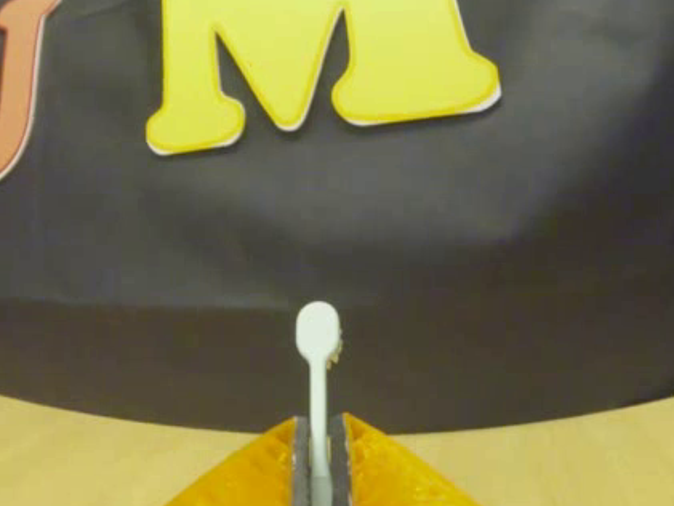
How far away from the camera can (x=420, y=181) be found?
0.439m

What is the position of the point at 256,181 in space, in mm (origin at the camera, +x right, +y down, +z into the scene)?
(-75, -75, 474)

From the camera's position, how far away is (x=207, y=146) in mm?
483

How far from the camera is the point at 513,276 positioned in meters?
0.437

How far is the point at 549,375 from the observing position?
46.1cm

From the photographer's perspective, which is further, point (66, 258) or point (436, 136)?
point (66, 258)

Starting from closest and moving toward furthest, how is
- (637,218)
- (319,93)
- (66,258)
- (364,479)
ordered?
(364,479), (637,218), (319,93), (66,258)

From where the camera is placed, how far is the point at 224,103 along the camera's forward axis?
18.71 inches

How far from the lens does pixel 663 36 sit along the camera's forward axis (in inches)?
13.79

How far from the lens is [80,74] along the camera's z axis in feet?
1.662

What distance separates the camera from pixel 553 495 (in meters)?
0.358

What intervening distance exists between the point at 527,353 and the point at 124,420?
46.6cm

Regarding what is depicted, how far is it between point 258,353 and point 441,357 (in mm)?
178

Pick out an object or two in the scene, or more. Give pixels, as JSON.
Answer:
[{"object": "thin toothbrush", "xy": [317, 375]}]

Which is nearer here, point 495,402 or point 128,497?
point 128,497

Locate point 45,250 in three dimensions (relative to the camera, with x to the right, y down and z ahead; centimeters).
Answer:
(-33.5, 0.6, 52.5)

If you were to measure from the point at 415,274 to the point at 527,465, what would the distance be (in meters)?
0.231

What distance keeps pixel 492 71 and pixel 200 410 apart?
495 millimetres
